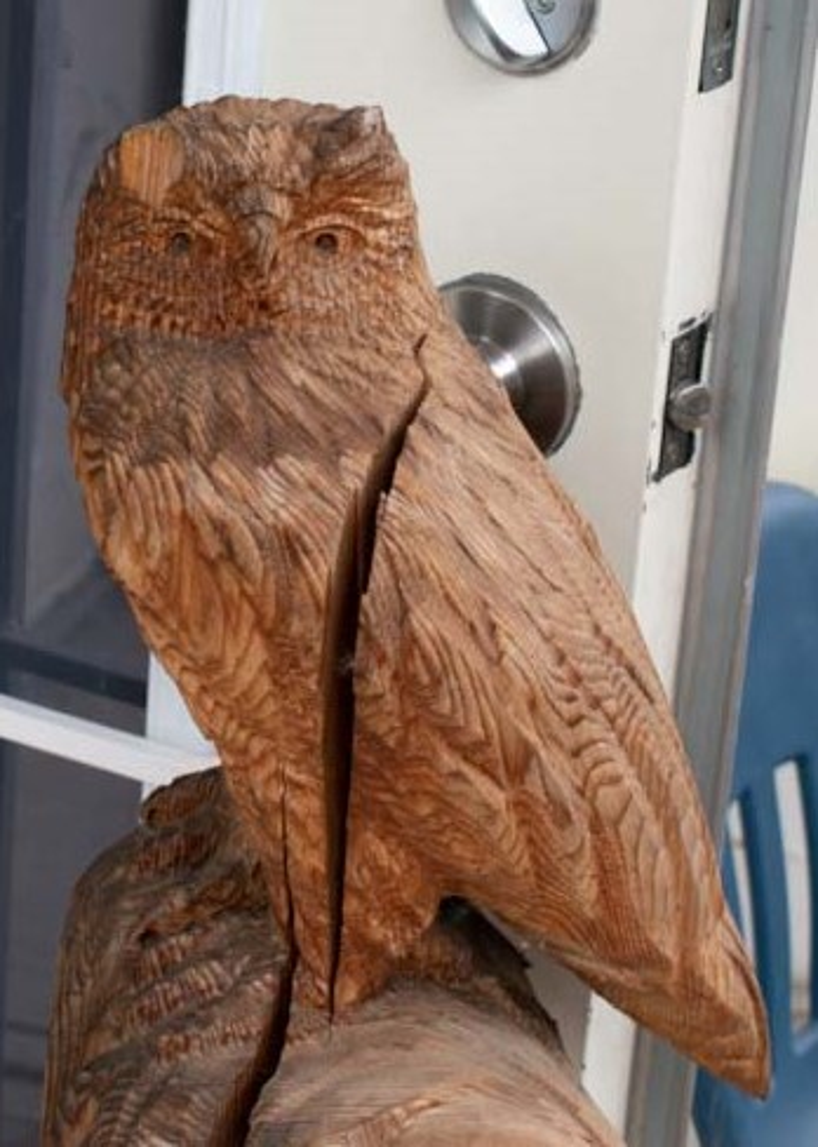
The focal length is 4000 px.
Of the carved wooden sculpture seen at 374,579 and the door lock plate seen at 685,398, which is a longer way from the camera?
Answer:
the door lock plate
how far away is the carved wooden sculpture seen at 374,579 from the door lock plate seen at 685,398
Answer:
10.7 in
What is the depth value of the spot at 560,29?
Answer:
57.7 in
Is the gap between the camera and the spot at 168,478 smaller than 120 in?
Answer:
yes
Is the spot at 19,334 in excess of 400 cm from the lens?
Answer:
no
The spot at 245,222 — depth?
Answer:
50.3 in
